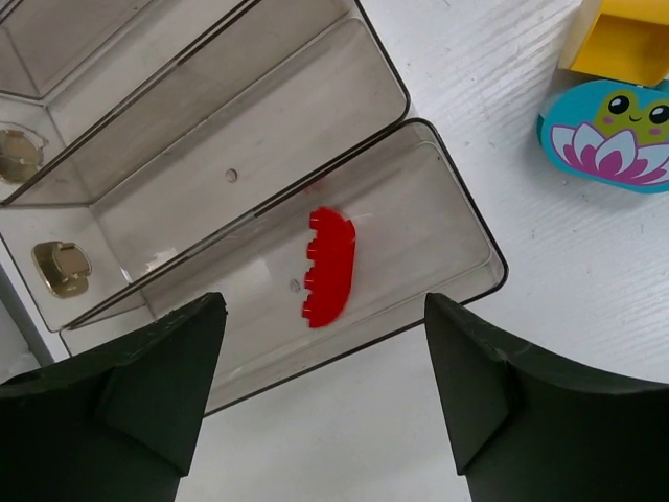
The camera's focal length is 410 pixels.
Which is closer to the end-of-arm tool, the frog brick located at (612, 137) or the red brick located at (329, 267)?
Should be the red brick.
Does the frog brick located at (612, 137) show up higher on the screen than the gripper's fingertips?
Yes.
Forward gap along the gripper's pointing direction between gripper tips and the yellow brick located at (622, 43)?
The yellow brick located at (622, 43) is 2.8 in ahead.
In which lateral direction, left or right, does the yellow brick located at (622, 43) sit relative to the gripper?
Right, as far as I can tell.
